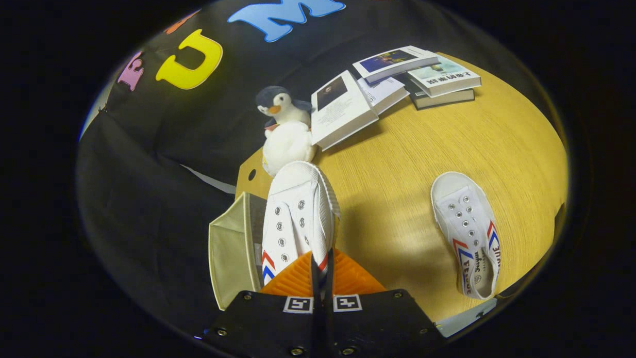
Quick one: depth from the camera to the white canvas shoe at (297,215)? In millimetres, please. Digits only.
147
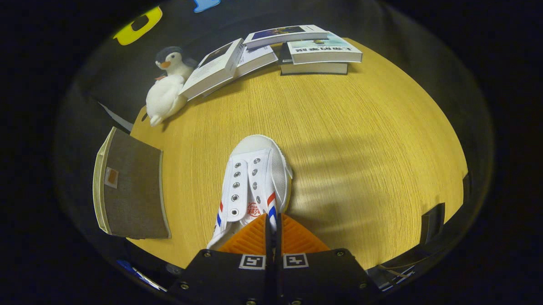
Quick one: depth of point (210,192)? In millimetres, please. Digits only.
254
